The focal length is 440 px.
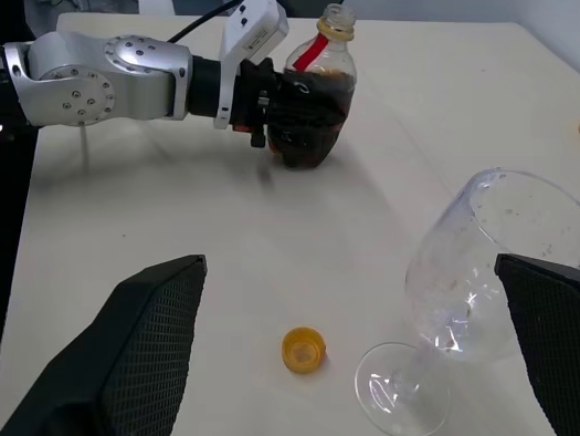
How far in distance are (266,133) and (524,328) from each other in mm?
349

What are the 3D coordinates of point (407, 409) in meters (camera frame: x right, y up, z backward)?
(0.078, -0.128, -0.284)

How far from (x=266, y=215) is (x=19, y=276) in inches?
7.93

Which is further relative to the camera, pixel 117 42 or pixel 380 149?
pixel 380 149

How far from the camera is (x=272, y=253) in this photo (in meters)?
0.37

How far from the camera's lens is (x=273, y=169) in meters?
0.43

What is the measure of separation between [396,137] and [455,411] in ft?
0.99

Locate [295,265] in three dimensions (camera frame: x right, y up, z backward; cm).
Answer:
(0.5, -3.9, -36.3)

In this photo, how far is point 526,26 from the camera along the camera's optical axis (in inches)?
30.60

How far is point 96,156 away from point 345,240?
0.26 m

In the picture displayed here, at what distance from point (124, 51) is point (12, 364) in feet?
0.79

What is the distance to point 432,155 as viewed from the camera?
1.574 feet

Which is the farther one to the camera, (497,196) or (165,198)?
(165,198)

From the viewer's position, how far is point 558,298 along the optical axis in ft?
0.26

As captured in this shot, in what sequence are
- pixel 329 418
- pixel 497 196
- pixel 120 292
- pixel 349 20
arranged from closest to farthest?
pixel 120 292 < pixel 497 196 < pixel 329 418 < pixel 349 20

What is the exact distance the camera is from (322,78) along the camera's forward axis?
0.39m

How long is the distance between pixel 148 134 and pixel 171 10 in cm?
59.7

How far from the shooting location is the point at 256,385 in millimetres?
299

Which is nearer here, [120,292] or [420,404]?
[120,292]

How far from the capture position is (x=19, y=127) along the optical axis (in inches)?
13.45

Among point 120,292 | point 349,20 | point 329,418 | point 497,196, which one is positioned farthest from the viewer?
point 349,20

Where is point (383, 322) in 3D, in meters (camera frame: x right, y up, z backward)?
(0.071, -0.079, -0.323)

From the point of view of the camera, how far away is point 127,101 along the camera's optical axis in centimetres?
35.7
